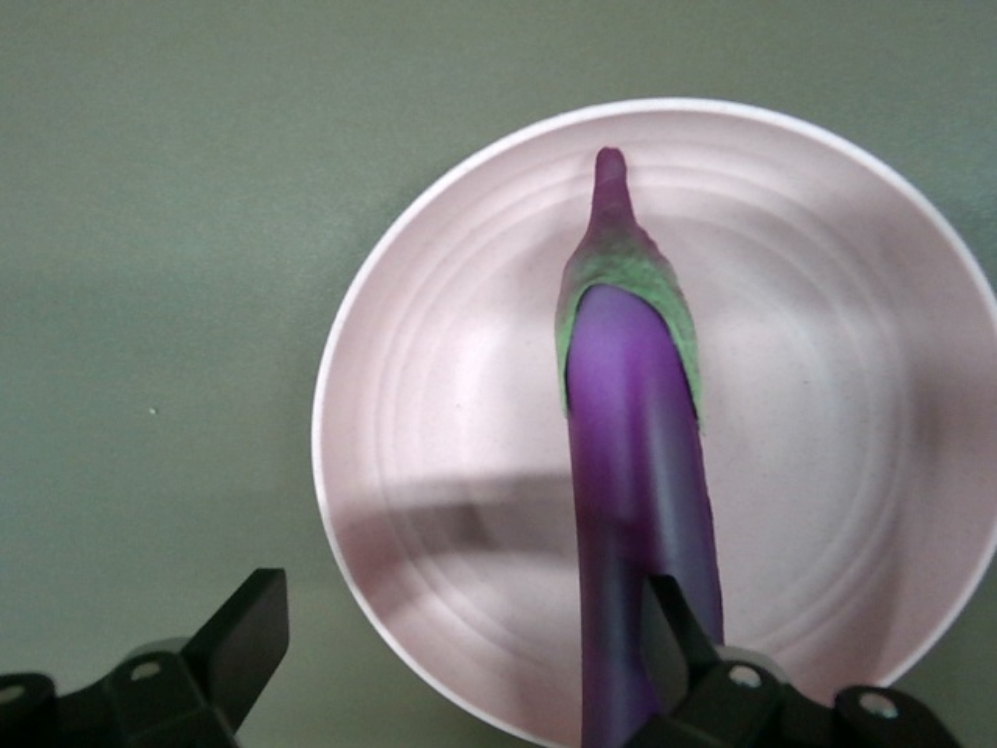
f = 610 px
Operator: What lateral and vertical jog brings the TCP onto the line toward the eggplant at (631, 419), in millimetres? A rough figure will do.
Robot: Approximately 41 millimeters to the right and 55 millimeters up.
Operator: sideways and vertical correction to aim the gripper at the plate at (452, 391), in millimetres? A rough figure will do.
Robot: 6 millimeters to the left and 56 millimeters up.
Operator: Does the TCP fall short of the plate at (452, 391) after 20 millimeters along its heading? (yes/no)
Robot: Yes
